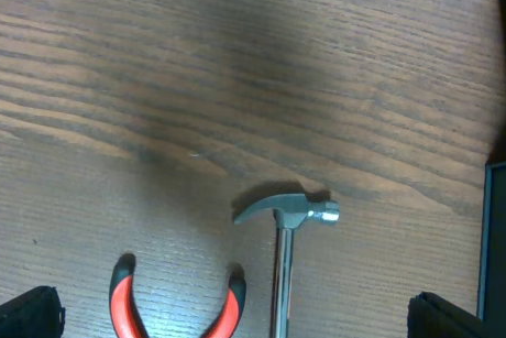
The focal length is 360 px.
Input: Where do I need to move, side to side and up and down, to be pointing at the pliers? Measure in centimetres. Reply in plain English.
Output: You'd go 6.0 centimetres left and 10.2 centimetres down.
Input: The hammer sideways from the fingers: how far? Measure in centimetres. Reply in plain English.
Output: Should be 3.9 centimetres right.
Input: What's the camera depth reading for the hammer? Measure in centimetres. Reply in plain English.
Output: It's roughly 22.8 centimetres from the lens.
Input: gripper pushed 5.4 centimetres where it points... still short of the pliers? (Y/N)
Output: Y.
